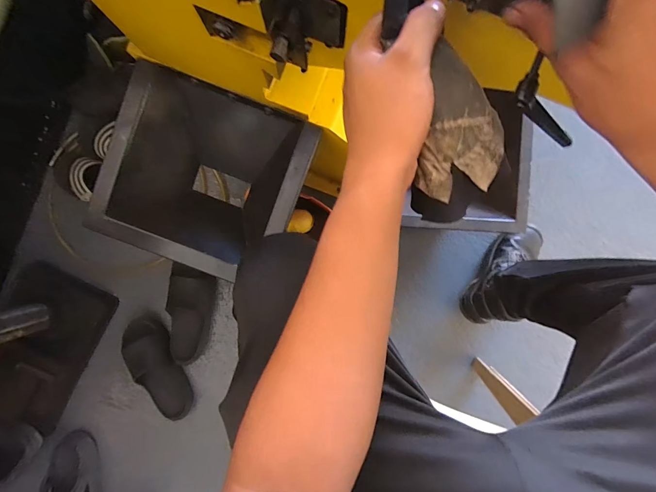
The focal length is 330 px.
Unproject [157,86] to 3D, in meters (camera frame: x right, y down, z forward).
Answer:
(-0.259, -0.243, 0.503)

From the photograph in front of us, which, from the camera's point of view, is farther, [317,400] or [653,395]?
[653,395]

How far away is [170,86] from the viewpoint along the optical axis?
51.5 cm

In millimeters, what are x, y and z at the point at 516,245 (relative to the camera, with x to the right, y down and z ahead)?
(465, -2, 819)

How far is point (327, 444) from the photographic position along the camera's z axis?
216 mm

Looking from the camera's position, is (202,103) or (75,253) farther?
(75,253)

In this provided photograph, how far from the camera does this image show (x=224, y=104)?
57.0 centimetres

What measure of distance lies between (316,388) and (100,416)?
3.146 feet

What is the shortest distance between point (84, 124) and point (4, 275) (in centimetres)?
41.8

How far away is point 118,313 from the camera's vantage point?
0.867 m

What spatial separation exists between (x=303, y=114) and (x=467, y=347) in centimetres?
73.6

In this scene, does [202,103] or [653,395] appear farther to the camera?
[202,103]

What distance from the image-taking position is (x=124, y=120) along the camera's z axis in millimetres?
484

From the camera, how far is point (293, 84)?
471 millimetres

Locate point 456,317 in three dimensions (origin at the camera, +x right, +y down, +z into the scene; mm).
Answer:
(340, 188, 875)

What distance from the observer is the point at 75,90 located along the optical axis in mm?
799

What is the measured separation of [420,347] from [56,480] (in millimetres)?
980

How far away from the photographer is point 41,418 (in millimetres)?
870

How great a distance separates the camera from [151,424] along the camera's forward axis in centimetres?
97.1

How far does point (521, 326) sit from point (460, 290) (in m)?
0.178

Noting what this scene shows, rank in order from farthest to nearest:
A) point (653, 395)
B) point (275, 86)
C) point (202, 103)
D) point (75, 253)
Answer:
1. point (75, 253)
2. point (202, 103)
3. point (275, 86)
4. point (653, 395)

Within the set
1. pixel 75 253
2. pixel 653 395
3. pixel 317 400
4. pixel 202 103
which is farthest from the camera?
pixel 75 253

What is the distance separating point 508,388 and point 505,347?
0.178m
